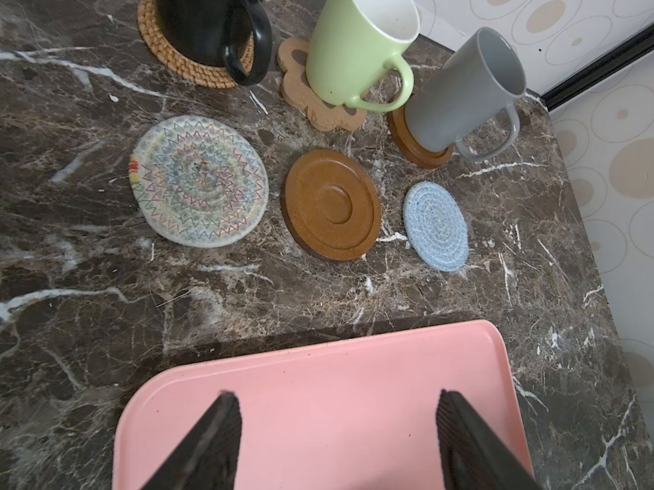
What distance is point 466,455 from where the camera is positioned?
76mm

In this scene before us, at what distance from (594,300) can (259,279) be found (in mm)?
583

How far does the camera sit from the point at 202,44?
10.49 inches

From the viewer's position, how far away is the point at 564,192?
0.582m

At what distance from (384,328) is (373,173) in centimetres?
16.1

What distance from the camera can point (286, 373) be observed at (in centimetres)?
25.7

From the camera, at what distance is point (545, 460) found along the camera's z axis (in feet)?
1.237

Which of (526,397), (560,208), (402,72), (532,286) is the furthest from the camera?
(560,208)

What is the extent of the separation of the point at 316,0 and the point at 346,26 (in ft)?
0.579

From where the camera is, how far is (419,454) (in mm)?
296

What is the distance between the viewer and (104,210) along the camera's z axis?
229mm

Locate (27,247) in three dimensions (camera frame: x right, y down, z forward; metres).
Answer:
(-0.187, 0.001, 0.205)

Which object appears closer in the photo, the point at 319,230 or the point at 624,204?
the point at 319,230

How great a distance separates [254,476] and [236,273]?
0.446 ft

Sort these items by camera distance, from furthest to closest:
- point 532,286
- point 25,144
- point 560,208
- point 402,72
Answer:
point 560,208
point 532,286
point 402,72
point 25,144

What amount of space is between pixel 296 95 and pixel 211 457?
31.7 cm

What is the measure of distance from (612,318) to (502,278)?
12.01 inches

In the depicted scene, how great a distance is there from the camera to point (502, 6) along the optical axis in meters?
0.492

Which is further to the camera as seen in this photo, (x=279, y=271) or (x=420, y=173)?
(x=420, y=173)

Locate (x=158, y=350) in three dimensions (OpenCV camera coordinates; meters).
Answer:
(-0.115, 0.067, 0.224)

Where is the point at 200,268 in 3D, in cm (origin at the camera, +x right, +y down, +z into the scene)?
(-9.7, 1.6, 24.9)

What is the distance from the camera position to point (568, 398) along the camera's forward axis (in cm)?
42.9

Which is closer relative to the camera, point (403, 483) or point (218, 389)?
point (218, 389)
